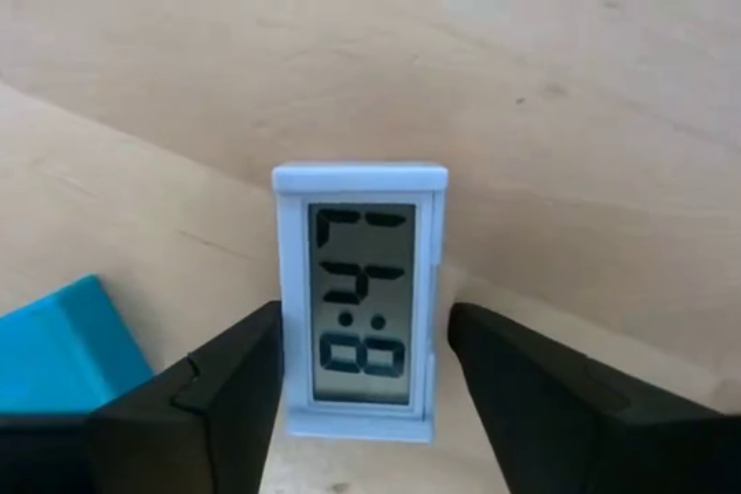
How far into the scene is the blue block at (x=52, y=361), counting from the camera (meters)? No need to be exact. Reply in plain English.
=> The blue block at (x=52, y=361) is at a depth of 0.10 meters.
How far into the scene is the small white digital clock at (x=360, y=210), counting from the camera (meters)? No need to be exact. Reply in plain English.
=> The small white digital clock at (x=360, y=210) is at a depth of 0.09 meters.
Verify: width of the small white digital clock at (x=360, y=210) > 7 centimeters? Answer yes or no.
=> No.
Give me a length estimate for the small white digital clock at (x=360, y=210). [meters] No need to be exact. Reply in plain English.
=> Measured along its longest side, the small white digital clock at (x=360, y=210) is about 0.06 meters.
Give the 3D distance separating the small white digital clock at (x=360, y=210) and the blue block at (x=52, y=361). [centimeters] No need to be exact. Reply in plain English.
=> Between the small white digital clock at (x=360, y=210) and the blue block at (x=52, y=361), the distance is 8 centimeters.
